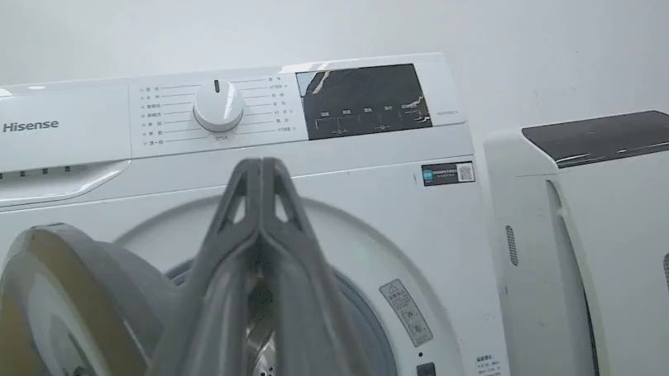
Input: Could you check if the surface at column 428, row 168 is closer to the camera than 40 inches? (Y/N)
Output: Y
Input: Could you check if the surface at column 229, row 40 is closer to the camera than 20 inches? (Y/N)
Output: N
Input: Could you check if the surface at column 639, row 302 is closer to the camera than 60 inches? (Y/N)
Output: Y
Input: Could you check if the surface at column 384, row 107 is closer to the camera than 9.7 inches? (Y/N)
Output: N
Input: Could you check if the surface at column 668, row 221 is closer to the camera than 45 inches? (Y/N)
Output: Y
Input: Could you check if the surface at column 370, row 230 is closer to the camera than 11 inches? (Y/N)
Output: N
